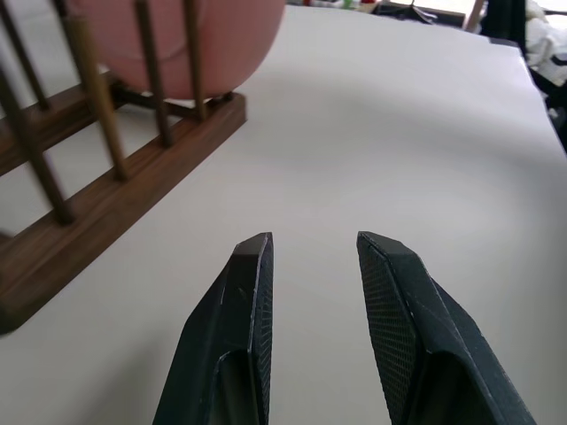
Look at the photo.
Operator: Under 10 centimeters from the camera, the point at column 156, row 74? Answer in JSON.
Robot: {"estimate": false}
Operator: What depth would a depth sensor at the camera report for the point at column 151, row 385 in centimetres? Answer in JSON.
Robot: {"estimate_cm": 12.4}
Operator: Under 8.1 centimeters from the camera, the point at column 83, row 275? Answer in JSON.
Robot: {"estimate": false}
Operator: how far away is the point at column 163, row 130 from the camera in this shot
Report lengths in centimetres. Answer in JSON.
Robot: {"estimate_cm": 20.6}
